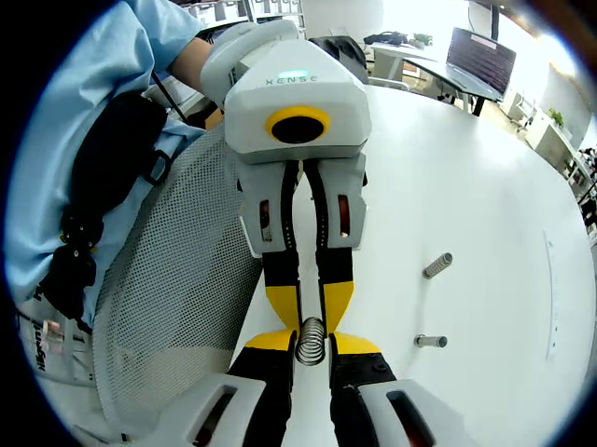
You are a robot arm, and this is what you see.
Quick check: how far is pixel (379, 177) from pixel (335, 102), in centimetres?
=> It's about 26.9cm.
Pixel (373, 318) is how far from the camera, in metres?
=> Estimated at 0.209m.
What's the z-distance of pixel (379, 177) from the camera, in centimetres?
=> Maybe 30.1cm.
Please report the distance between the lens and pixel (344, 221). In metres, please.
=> It's roughly 0.119m from the lens.
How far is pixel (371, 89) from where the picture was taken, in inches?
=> Its depth is about 18.7in.
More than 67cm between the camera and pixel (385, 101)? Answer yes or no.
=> no
